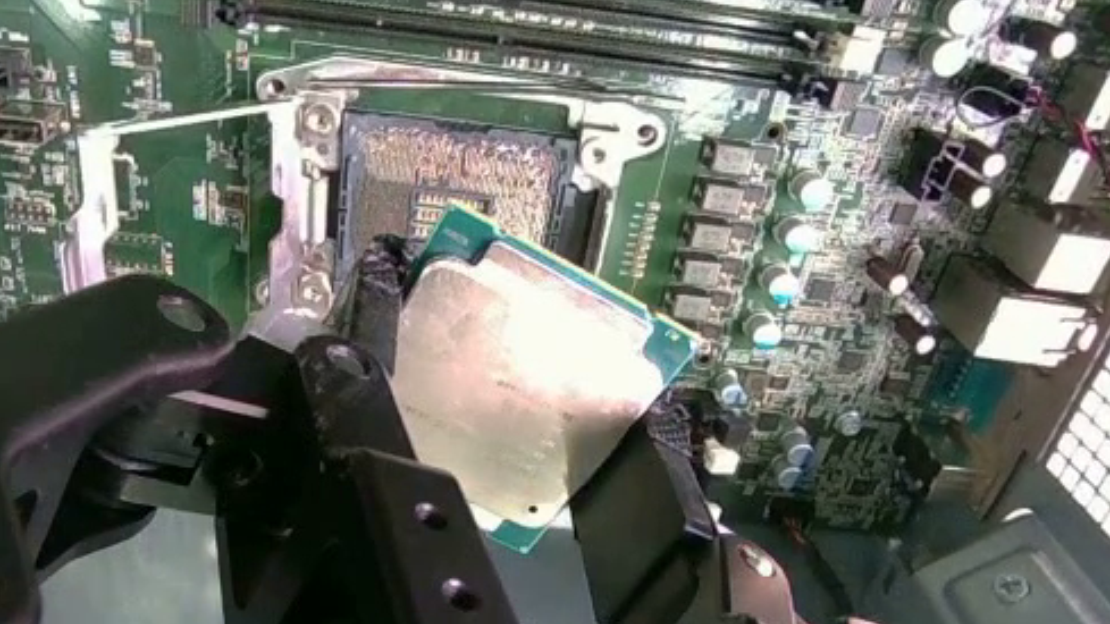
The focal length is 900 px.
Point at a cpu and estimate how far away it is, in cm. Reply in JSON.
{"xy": [516, 373], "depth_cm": 14.2}
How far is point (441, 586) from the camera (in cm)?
8.0
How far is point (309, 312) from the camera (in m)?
0.25
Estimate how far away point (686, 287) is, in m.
0.25
